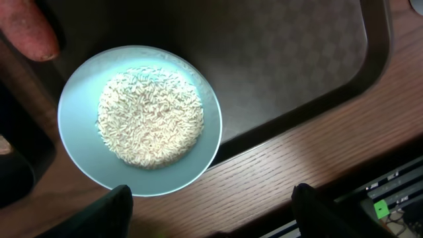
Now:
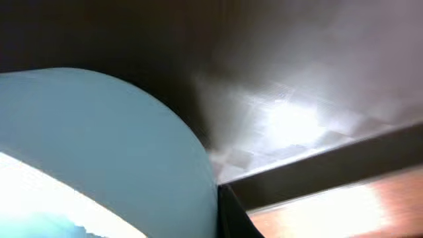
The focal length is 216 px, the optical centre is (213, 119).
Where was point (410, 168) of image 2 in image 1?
[292, 128]
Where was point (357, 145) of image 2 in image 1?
[271, 123]
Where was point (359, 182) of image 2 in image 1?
[273, 138]
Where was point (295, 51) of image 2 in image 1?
[236, 79]
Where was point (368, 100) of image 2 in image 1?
[270, 99]
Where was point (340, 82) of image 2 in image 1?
[256, 91]
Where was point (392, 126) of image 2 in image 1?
[284, 112]
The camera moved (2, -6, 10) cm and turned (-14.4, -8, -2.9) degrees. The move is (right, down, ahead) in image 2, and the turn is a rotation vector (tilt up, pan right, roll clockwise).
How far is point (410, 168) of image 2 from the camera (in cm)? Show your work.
Same point in image 1: (292, 128)
Lens distortion: small
Without the rotation = (292, 128) rotated by (14.4, 8, 2.9) degrees = (331, 77)
Shift in y = 77 − 168 = -91 px
Pixels from centre = 77 − 119 = -42 px
Depth = (focal length × move down − pixels from centre × move ahead) / shift = (216 × (-6) − (-42) × 10) / (-91) = (-1296 − (-420)) / (-91) = -876 / (-91) = 9.6 cm
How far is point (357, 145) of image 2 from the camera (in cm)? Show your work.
Same point in image 1: (271, 123)
Lens distortion: small
Without the rotation = (271, 123) rotated by (14.4, 8, 2.9) degrees = (308, 71)
Shift in y = 71 − 145 = -74 px
Pixels from centre = 71 − 119 = -48 px
Depth = (focal length × move down − pixels from centre × move ahead) / shift = (216 × (-6) − (-48) × 10) / (-74) = (-1296 − (-480)) / (-74) = -816 / (-74) = 11.0 cm
